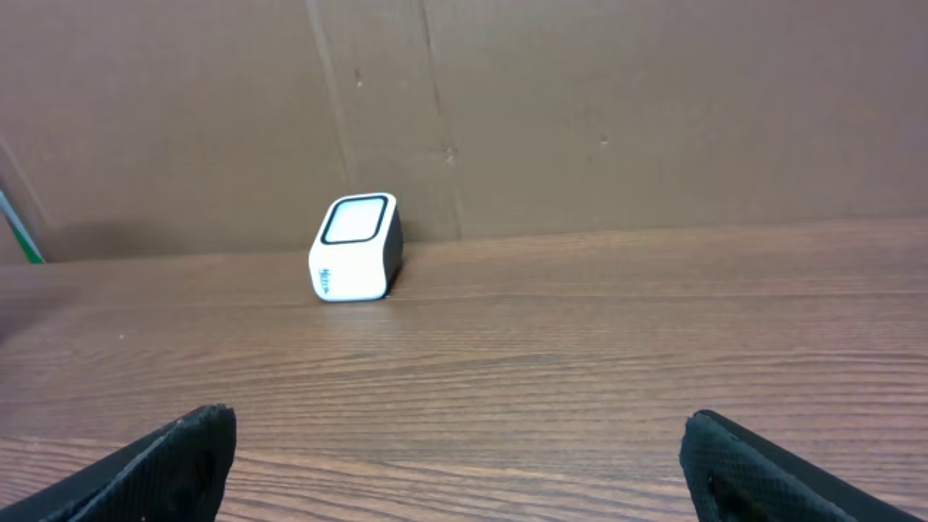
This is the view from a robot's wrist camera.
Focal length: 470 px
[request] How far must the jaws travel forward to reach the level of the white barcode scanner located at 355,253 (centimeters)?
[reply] 40.0 cm
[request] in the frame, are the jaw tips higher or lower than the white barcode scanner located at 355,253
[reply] lower
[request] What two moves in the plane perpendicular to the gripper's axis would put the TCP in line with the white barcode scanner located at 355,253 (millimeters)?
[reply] left: 117 mm, then down: 137 mm
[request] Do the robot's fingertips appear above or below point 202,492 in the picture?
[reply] above
